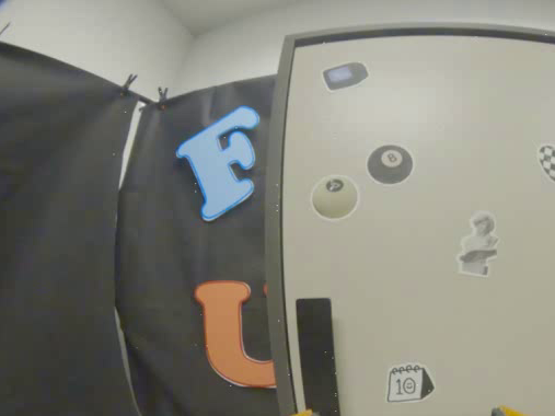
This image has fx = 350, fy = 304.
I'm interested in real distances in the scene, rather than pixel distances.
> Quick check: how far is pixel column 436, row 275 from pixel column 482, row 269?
4.4 cm
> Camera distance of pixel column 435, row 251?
30.0 cm
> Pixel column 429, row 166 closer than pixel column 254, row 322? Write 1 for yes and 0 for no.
1
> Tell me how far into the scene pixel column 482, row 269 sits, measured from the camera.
27.7 cm
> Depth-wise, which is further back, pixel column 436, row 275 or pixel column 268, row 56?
pixel column 268, row 56
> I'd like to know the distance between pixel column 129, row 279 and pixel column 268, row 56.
124.2 cm
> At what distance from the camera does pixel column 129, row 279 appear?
107.6 cm
